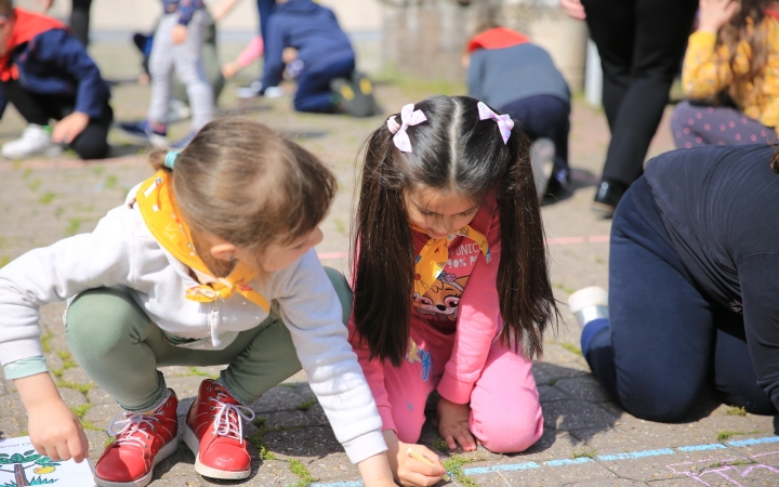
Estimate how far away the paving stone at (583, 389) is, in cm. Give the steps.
Endpoints: (553, 385), (606, 395)
Physical span ~ 17.6 cm
Apparent span = sqrt((606 - 553)**2 + (395 - 385)**2) = 54 px
Focal length ~ 790 px
Depth = focal length * physical span / apparent span = 790 * 17.6 / 54 = 257.5 cm
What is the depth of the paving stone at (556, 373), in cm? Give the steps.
Endpoints: (533, 375), (587, 371)
Physical span ~ 18.5 cm
Apparent span = sqrt((587 - 533)**2 + (375 - 371)**2) = 54 px
Depth = focal length * physical span / apparent span = 790 * 18.5 / 54 = 270.6 cm
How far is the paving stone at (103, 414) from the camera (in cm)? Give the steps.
Endpoints: (82, 423), (124, 410)
Physical span ~ 12.6 cm
Apparent span = sqrt((124 - 82)**2 + (423 - 410)**2) = 44 px
Depth = focal length * physical span / apparent span = 790 * 12.6 / 44 = 226.2 cm
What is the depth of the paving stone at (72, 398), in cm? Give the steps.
Endpoints: (58, 388), (87, 402)
Physical span ~ 9.7 cm
Apparent span = sqrt((87 - 58)**2 + (402 - 388)**2) = 32 px
Depth = focal length * physical span / apparent span = 790 * 9.7 / 32 = 239.5 cm
